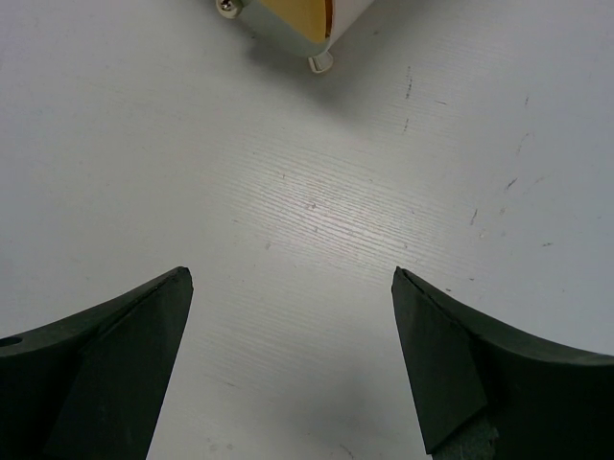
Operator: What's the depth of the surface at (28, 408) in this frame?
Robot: 0.063 m
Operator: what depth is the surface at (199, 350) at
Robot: 0.346 m
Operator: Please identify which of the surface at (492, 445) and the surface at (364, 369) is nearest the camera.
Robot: the surface at (492, 445)
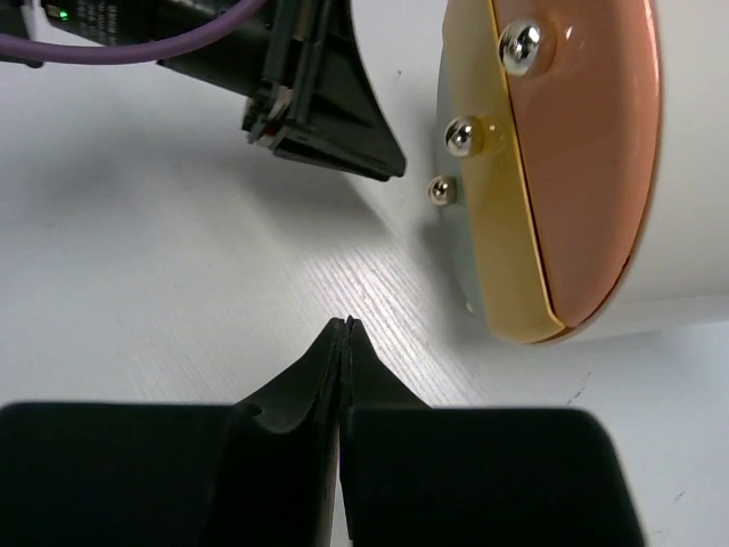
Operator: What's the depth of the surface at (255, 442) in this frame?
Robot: 0.041 m
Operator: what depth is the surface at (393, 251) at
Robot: 0.373 m
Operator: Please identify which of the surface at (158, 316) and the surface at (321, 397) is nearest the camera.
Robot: the surface at (321, 397)
